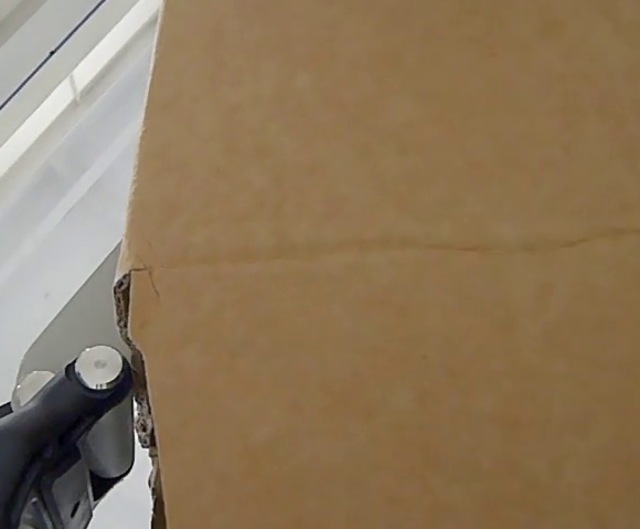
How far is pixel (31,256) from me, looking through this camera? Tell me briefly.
Roughly 3.292 m from the viewpoint.

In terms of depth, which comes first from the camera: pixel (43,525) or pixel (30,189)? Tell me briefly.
That's pixel (43,525).

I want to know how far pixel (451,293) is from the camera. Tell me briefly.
Pixel (451,293) sits about 0.077 m away.

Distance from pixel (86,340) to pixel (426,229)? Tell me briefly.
I'd say 0.061 m.

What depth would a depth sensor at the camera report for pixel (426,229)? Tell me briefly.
Estimated at 0.080 m.

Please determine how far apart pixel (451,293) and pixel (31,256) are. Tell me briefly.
Somewhere around 3.792 m.

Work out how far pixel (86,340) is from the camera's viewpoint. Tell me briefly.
Looks like 0.090 m.

